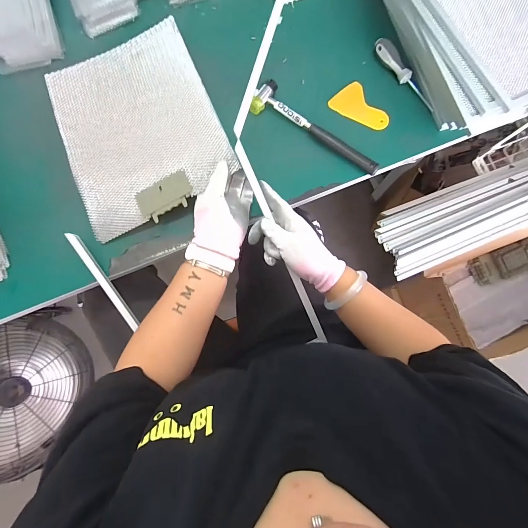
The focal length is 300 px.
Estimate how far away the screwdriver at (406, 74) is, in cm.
53.3
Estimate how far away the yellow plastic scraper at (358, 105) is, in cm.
53.3
